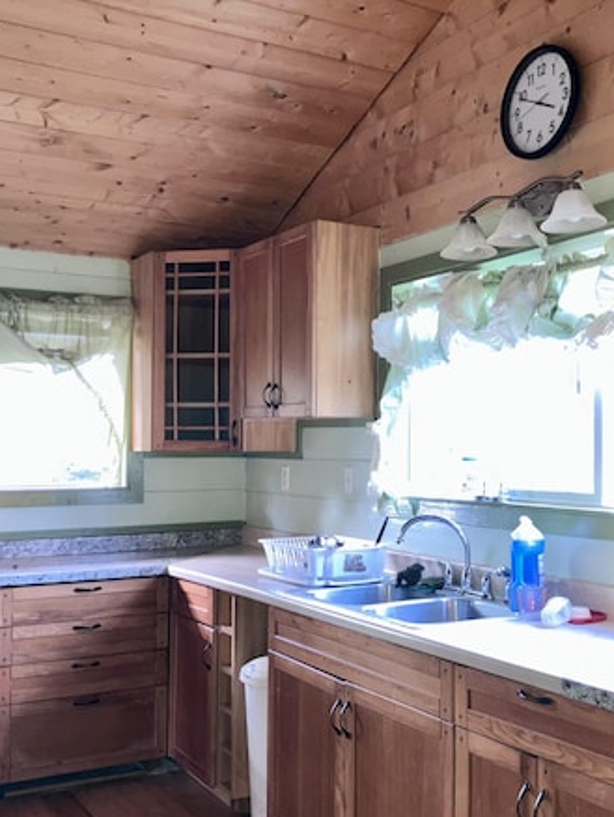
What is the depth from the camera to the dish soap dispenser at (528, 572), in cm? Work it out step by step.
Edge pixels: (527, 516), (526, 616)
True size across the line of sight ~ 28.4 cm
Apparent size = sqrt((527 - 526)**2 + (616 - 516)**2) = 100 px
Focal length ~ 1000 px
Depth = focal length * true size / apparent size = 1000 * 28.4 / 100 = 284.0 cm
